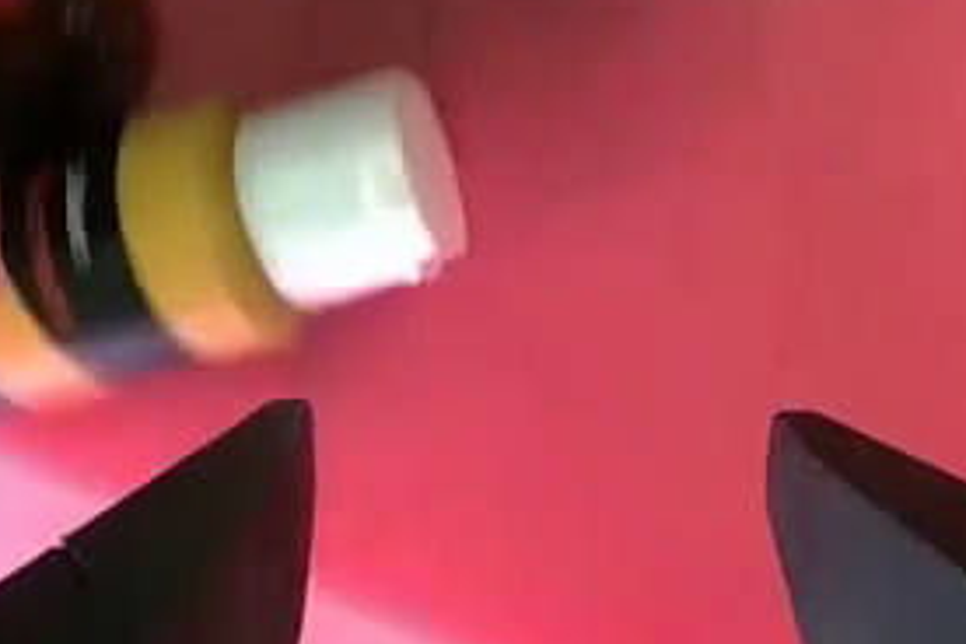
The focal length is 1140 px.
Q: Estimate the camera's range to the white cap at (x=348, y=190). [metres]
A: around 0.133 m
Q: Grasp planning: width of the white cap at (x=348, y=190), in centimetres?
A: around 2.6 cm
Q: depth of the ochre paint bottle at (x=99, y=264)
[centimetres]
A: around 13.6 cm
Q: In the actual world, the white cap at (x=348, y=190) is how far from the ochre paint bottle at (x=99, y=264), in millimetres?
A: around 31 mm
